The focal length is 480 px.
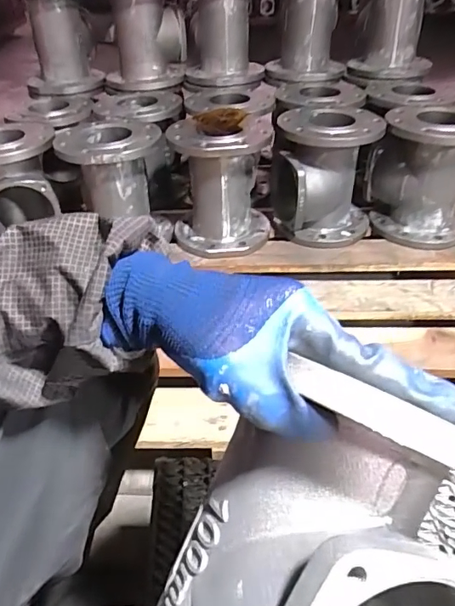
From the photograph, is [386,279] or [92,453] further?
[386,279]

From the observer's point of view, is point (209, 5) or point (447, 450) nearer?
point (447, 450)

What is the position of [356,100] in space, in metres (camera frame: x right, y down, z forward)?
(0.294, -0.462, 1.076)

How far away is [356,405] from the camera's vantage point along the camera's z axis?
0.232 m

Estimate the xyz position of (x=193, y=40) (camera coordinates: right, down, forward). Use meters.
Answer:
(-0.090, -0.696, 1.218)

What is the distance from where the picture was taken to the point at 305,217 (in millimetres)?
1007

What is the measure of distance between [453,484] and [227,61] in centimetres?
105.9

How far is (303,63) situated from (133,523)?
1084mm

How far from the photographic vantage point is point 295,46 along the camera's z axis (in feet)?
3.780

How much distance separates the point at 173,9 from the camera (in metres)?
1.145

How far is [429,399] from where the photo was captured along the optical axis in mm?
244

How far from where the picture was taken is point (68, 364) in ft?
0.919

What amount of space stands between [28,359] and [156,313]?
98 mm

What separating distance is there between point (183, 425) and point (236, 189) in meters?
0.495

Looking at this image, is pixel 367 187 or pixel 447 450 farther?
pixel 367 187

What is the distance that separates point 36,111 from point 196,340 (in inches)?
41.72

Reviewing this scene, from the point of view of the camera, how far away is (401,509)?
0.275 m

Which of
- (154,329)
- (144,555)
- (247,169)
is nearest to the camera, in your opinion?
(154,329)

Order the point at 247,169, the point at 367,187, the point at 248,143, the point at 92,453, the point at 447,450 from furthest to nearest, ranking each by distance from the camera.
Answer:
1. the point at 367,187
2. the point at 247,169
3. the point at 248,143
4. the point at 92,453
5. the point at 447,450

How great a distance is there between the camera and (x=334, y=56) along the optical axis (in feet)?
4.235

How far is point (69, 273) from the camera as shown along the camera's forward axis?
0.891 ft

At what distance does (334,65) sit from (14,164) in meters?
0.852

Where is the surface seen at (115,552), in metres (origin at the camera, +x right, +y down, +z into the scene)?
(-0.157, 0.344, 0.685)
